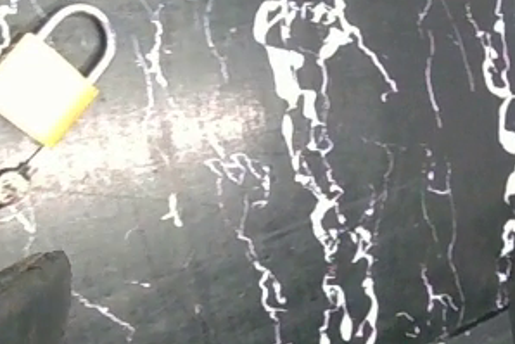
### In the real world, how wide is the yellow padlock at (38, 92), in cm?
3.5 cm wide.

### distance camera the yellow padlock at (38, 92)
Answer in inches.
Roughly 11.3 in from the viewpoint.

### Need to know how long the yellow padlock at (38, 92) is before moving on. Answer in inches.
Around 2.3 in, longest side.

